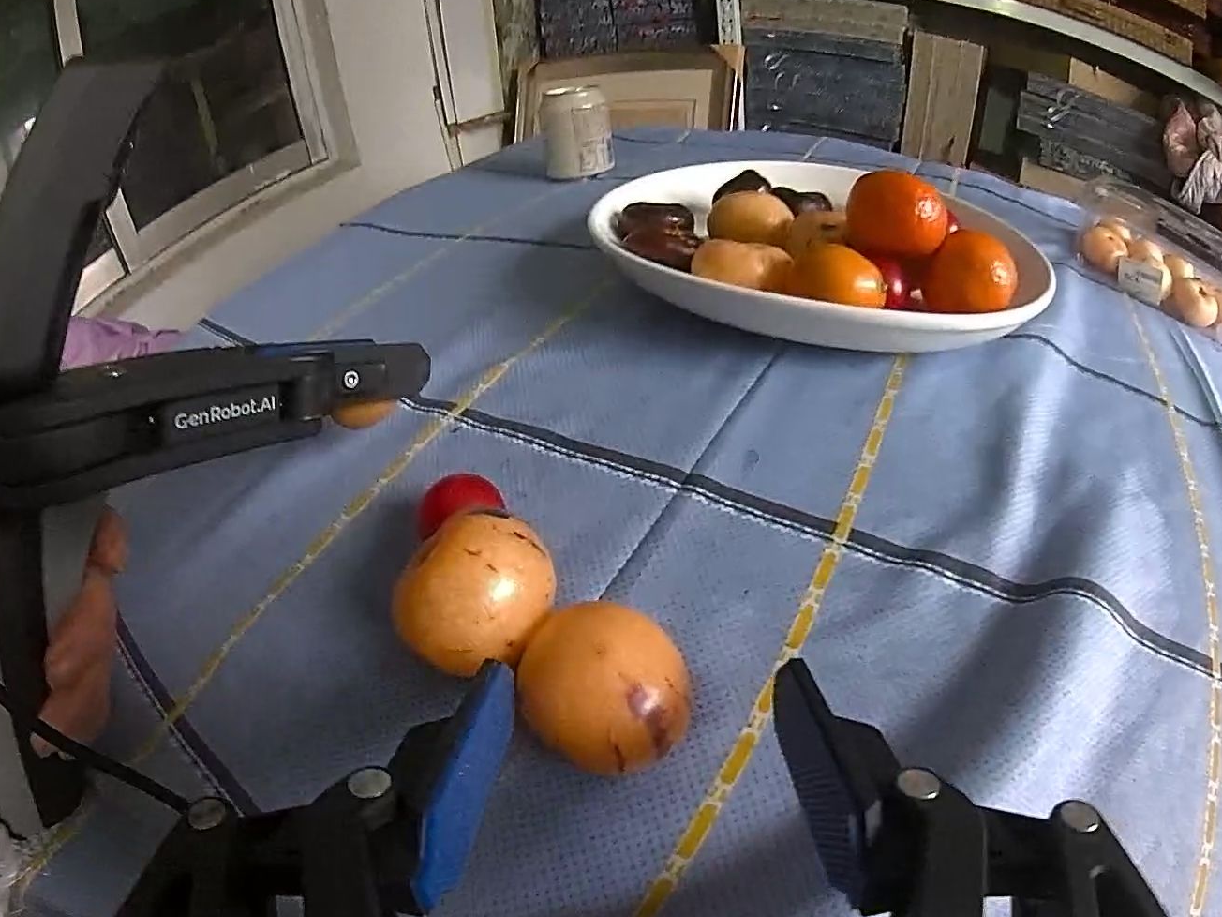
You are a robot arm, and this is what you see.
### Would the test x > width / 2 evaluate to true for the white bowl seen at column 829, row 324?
yes

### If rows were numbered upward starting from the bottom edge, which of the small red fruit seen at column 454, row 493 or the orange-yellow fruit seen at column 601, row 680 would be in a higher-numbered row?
the small red fruit

